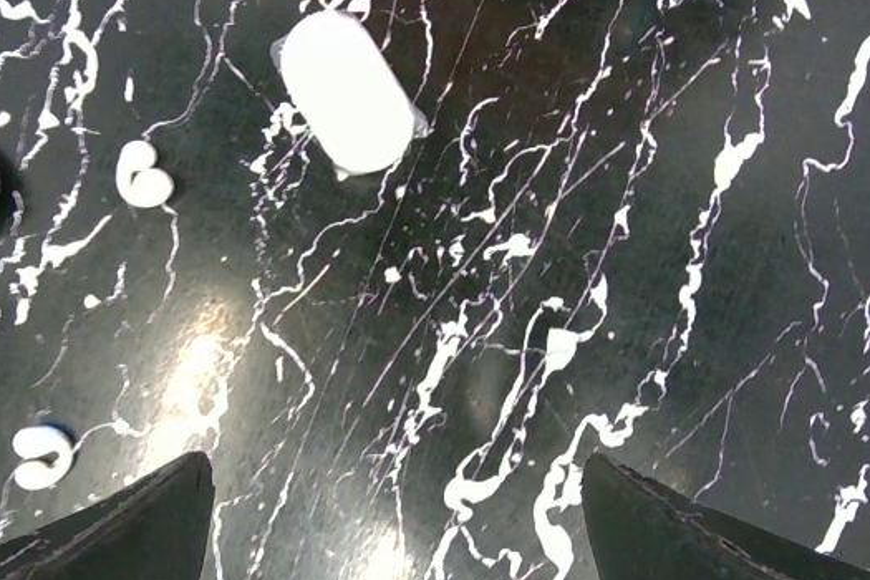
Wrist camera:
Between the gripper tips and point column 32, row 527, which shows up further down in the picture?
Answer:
point column 32, row 527
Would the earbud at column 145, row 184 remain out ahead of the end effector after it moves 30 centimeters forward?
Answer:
nope
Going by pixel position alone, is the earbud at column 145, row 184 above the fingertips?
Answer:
yep
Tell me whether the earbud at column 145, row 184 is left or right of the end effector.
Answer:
left
